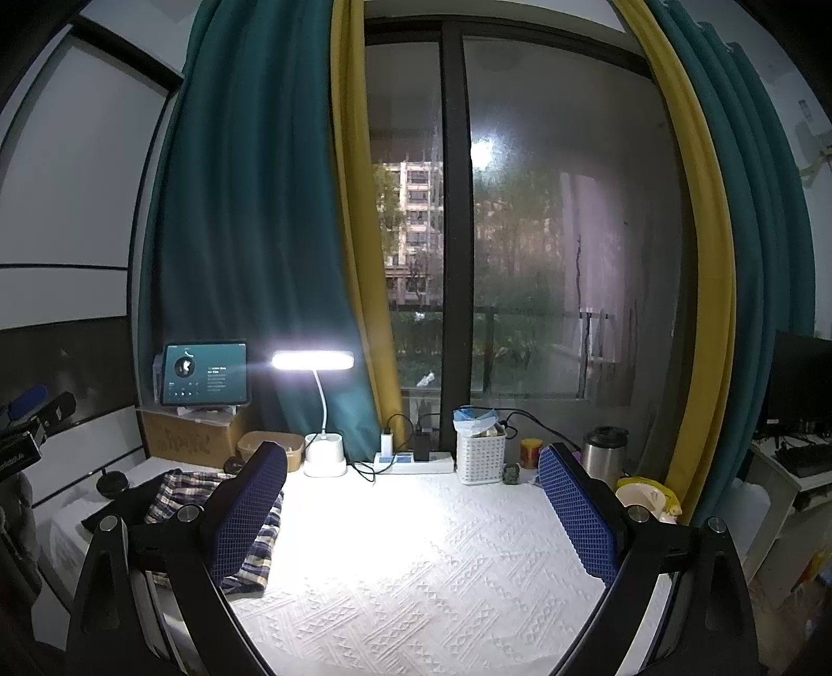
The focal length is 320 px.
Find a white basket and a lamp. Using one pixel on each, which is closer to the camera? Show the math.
White basket: at (481, 456), depth ≈ 60.1 cm
Lamp: at (325, 449), depth ≈ 68.2 cm
Depths: 60.1 < 68.2
Closer to the camera: white basket
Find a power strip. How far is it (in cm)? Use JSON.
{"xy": [440, 463], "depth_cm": 68.0}
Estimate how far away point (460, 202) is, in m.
0.67
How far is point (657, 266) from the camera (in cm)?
63.4
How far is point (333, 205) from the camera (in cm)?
55.6
